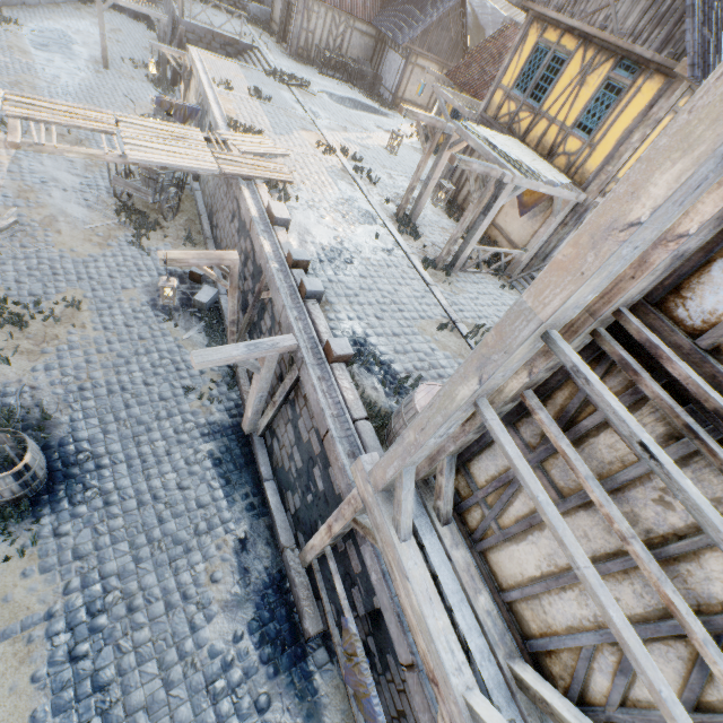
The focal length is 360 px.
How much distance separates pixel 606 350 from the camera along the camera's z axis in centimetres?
263

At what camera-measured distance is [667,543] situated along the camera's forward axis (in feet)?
8.52

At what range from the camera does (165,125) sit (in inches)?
392

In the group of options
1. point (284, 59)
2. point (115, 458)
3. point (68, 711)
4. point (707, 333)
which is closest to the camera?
point (707, 333)

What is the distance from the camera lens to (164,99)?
12.2 meters

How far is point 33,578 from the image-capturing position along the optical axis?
5.80 metres

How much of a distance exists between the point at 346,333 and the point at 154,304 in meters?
6.41

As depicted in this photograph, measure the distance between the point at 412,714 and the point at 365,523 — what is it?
103 inches

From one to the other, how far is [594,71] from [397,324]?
922cm

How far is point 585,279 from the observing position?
205 centimetres

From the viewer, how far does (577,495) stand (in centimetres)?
312

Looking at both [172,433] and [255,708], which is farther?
[172,433]

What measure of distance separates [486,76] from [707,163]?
788 inches

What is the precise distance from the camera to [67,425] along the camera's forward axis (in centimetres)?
753

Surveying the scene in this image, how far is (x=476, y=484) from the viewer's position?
4176 millimetres

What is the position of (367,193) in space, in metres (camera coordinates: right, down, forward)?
(0.21, -5.75, 12.39)

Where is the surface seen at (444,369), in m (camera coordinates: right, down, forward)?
(1.80, 0.18, 7.83)

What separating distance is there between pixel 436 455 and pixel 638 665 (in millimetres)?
2322

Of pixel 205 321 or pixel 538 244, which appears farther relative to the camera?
pixel 538 244

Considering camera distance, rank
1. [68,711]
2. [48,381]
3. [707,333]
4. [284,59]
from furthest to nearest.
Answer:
[284,59]
[48,381]
[68,711]
[707,333]

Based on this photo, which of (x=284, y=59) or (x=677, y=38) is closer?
(x=677, y=38)

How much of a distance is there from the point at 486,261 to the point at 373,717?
11.5 metres

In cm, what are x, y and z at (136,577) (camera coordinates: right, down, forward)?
(-387, 372, 621)
